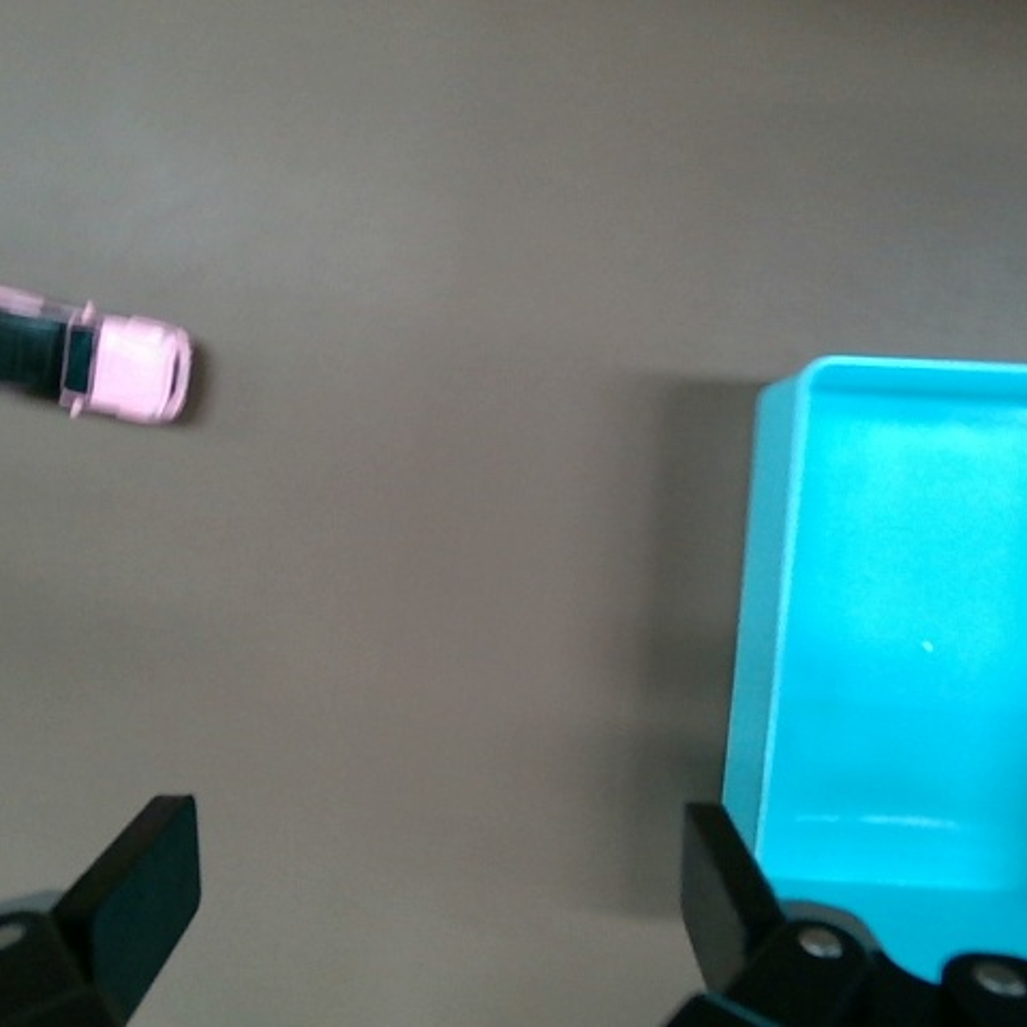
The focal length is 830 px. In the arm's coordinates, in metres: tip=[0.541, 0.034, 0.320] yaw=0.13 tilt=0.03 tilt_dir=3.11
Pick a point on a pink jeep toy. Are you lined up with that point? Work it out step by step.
Pink jeep toy: at (65, 360)
Going straight down, the gripper lands at: (496, 558)
Error right in the image ≈ -0.224 m
Error up in the image ≈ 0.114 m
Image right, in the arm's axes = (cos(yaw), sin(yaw)) = (cos(0.13), sin(0.13)) = (0.992, 0.130)
Image up, in the arm's axes = (-sin(yaw), cos(yaw)) = (-0.130, 0.992)
Move = error right × image right + error up × image up = -0.224 × (0.992, 0.130) + 0.114 × (-0.130, 0.992) = (-0.237, 0.084) m
Target = tip + move = (0.541, 0.034) + (-0.237, 0.084) = (0.304, 0.118) m
Distance to move = √((-0.237)² + 0.084²) = 0.251 m
Lined up (within 0.02 m)? 0.251 ≥ 0.02, so no
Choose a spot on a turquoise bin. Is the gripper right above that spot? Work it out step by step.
Turquoise bin: at (968, 621)
Going straight down, the gripper lands at: (496, 558)
Error right in the image ≈ 0.275 m
Error up in the image ≈ -0.040 m
Image right, in the arm's axes = (cos(yaw), sin(yaw)) = (cos(0.13), sin(0.13)) = (0.992, 0.130)
Image up, in the arm's axes = (-sin(yaw), cos(yaw)) = (-0.130, 0.992)
Move = error right × image right + error up × image up = 0.275 × (0.992, 0.130) + (-0.040) × (-0.130, 0.992) = (0.278, -0.004) m
Target = tip + move = (0.541, 0.034) + (0.278, -0.004) = (0.819, 0.030) m
Distance to move = √(0.278² + (-0.004)²) = 0.278 m
Lined up (within 0.02 m)? 0.278 ≥ 0.02, so no
